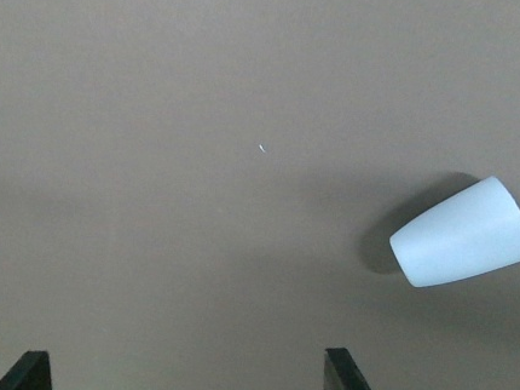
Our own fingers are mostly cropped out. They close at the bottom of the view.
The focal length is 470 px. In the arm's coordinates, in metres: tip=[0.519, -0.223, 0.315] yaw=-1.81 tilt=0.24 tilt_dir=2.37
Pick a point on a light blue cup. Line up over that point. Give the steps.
Light blue cup: pixel (477, 233)
Spot straight below the gripper: (247, 171)
Error right in the picture ≈ 0.200 m
Error up in the picture ≈ -0.038 m
Picture right, in the arm's axes = (cos(yaw), sin(yaw)) = (cos(-1.81), sin(-1.81)) = (-0.237, -0.972)
Picture up, in the arm's axes = (-sin(yaw), cos(yaw)) = (0.972, -0.237)
Move = error right × picture right + error up × picture up = 0.200 × (-0.237, -0.972) + (-0.038) × (0.972, -0.237) = (-0.084, -0.185) m
Goal = tip + move = (0.519, -0.223) + (-0.084, -0.185) = (0.435, -0.408) m
Distance to move = √((-0.084)² + (-0.185)²) = 0.203 m
Lined up already (within 0.02 m)? 0.203 ≥ 0.02, so no
